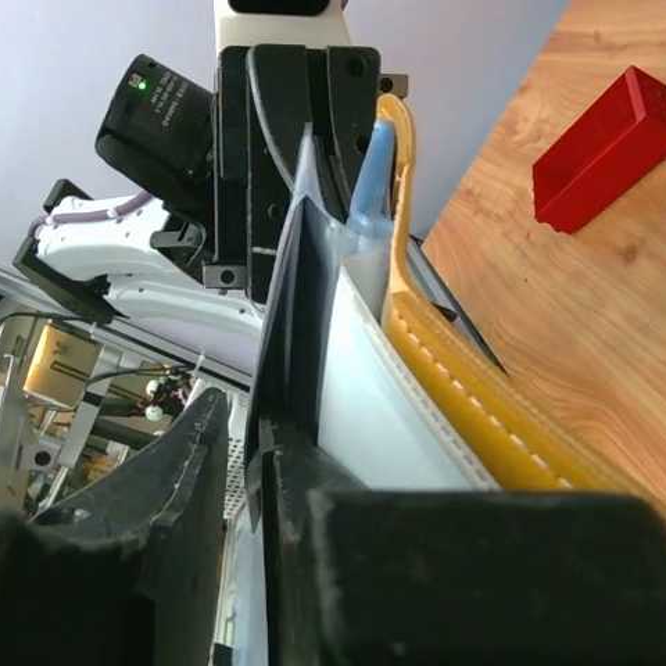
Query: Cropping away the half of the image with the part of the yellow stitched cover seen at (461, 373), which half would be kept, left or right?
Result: Left.
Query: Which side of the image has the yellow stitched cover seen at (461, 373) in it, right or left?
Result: Right.
